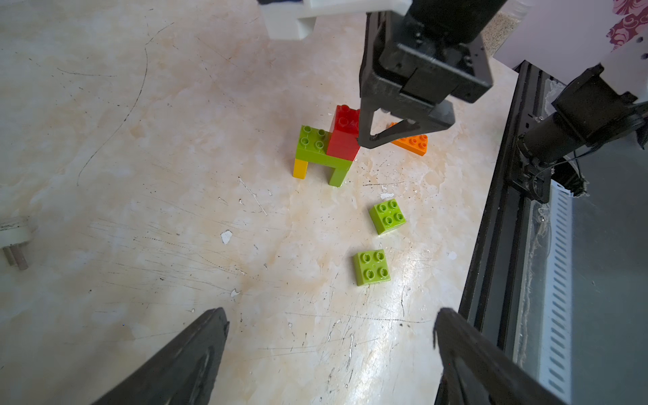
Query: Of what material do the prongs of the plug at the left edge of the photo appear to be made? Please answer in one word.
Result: Metal
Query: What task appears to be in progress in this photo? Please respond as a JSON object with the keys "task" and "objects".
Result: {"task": "assembling a small structure", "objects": "interlocking toy bricks"}
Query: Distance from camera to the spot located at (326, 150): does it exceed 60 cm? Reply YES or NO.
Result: NO
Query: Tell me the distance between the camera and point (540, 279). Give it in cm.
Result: 29.7 cm
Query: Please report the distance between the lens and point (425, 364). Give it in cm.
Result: 23.0 cm
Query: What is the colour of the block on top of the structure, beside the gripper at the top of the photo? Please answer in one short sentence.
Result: The block is red.
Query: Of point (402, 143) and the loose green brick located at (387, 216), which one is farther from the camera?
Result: point (402, 143)
